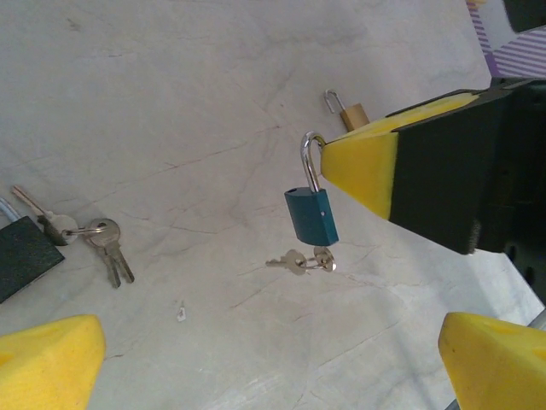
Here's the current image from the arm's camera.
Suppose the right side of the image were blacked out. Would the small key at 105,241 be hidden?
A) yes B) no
B
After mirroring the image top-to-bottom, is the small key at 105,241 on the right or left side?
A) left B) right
A
